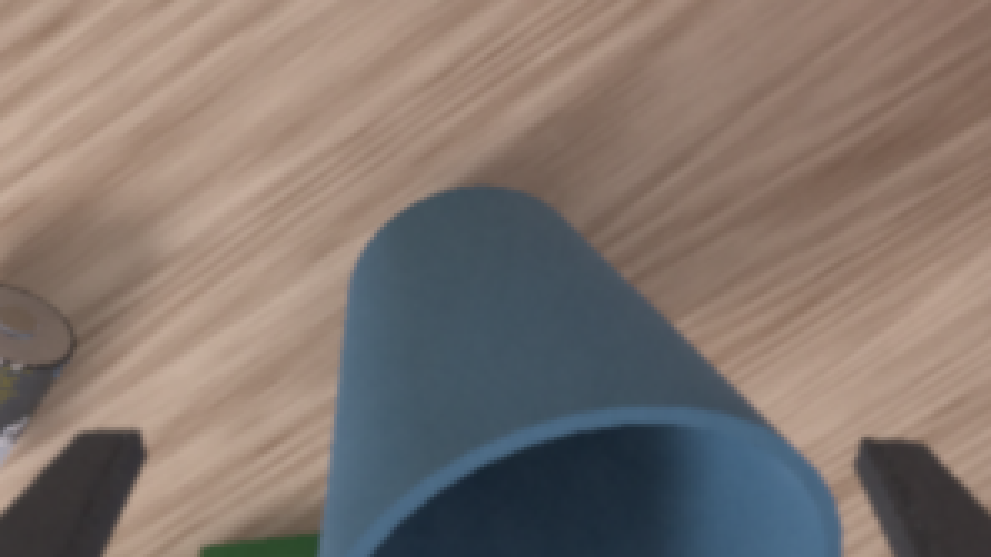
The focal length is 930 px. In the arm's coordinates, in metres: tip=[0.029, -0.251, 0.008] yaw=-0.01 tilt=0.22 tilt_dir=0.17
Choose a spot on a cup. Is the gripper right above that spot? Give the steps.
Cup: pixel (558, 545)
Going straight down, the gripper lands at: (499, 445)
Gap right in the image ≈ 0.025 m
Gap up in the image ≈ -0.072 m
Image right, in the arm's axes = (cos(yaw), sin(yaw)) = (cos(-0.01), sin(-0.01)) = (1.000, -0.010)
Image up, in the arm's axes = (-sin(yaw), cos(yaw)) = (0.010, 1.000)
Move = gap right × image right + gap up × image up = 0.025 × (1.000, -0.010) + (-0.072) × (0.010, 1.000) = (0.024, -0.072) m
Target = tip + move = (0.029, -0.251) + (0.024, -0.072) = (0.053, -0.323) m
Length of the move = √(0.024² + (-0.072)²) = 0.076 m
Lined up (within 0.02 m)? 0.076 ≥ 0.02, so no
